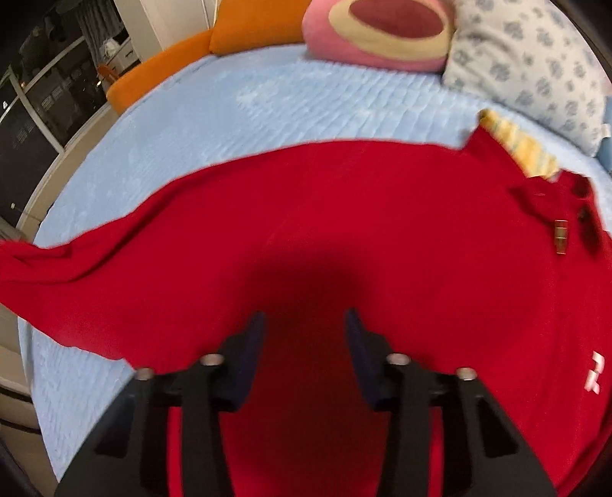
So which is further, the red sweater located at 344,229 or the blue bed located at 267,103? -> the blue bed
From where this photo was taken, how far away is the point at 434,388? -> 6 cm
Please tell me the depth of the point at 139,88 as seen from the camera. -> 48 cm
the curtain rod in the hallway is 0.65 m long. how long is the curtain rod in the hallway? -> the curtain rod in the hallway is 0.65 m long.
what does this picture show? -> a red garment is spread out on a light blue bed, with a gripper's two black fingers in front of it.
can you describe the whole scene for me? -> a red top with a zip at the collar lies flat on a bed with a light blue quilted cover. a pink cushion and a white patterned pillow sit at the far end, next to something orange. two dark gripper fingers reach in from the bottom, and there's a window at the upper left.
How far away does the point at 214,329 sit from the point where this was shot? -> 15 cm
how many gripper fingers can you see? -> two
